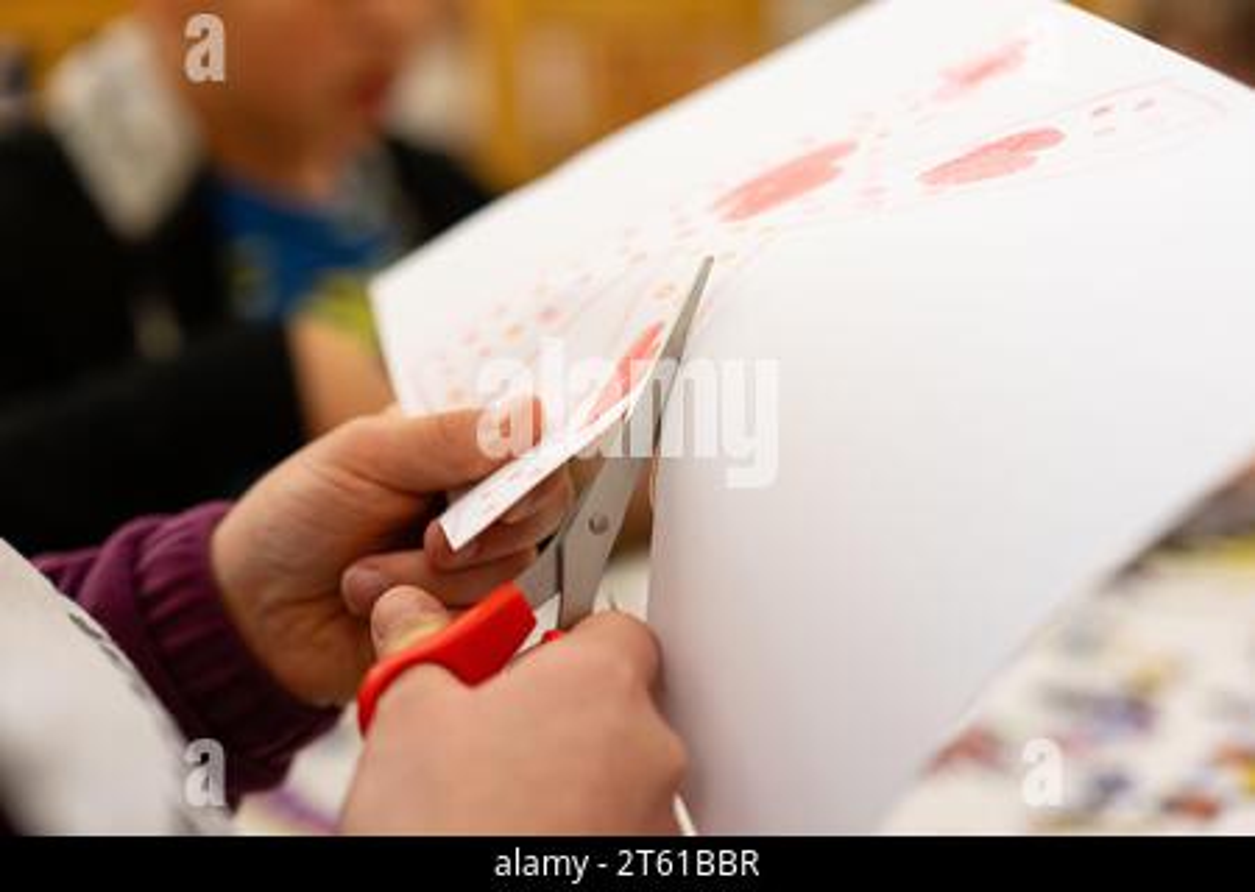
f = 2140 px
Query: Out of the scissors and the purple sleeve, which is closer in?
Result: the scissors
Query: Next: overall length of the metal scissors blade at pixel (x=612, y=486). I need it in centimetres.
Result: roughly 8.4 centimeters
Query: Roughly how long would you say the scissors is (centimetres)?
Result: roughly 12.1 centimeters
